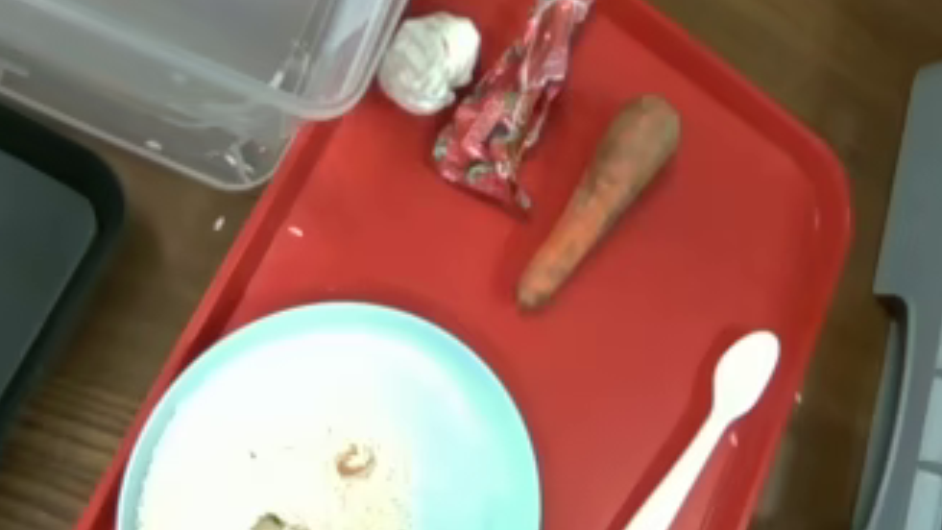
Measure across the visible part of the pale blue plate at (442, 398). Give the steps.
Real span: about 18.3 cm
Opposite edges: (119, 522), (540, 522)
Span in pixels = 540 - 119 = 421 px
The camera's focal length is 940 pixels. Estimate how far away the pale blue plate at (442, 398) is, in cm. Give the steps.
Depth = focal length * real span / span in pixels = 940 * 18.3 / 421 = 40.9 cm
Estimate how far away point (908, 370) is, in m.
0.528
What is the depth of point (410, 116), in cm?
45.1
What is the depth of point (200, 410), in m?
0.389
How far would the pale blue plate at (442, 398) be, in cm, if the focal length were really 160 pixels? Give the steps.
Depth = focal length * real span / span in pixels = 160 * 18.3 / 421 = 7.0 cm
